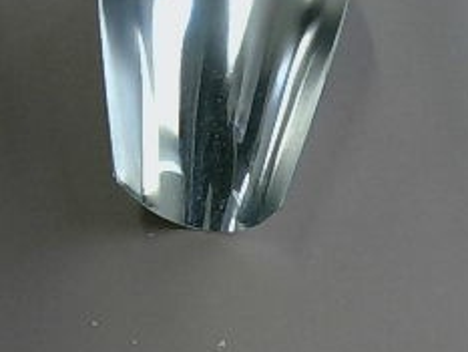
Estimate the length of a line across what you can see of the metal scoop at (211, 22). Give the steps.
Real size ≈ 9.3 cm
Endpoints: (101, 22), (340, 22)
Apparent size = 340 − 101 = 239 px
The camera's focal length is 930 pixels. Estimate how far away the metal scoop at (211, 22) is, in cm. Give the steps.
Depth = focal length × real size ÷ apparent size = 930 × 9.3 ÷ 239 = 36.2 cm
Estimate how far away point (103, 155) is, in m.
0.389
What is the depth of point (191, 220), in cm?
37.7
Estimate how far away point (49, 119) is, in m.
0.390
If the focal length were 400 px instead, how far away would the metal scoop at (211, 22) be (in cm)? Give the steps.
Depth = focal length × real size ÷ apparent size = 400 × 9.3 ÷ 239 = 15.6 cm
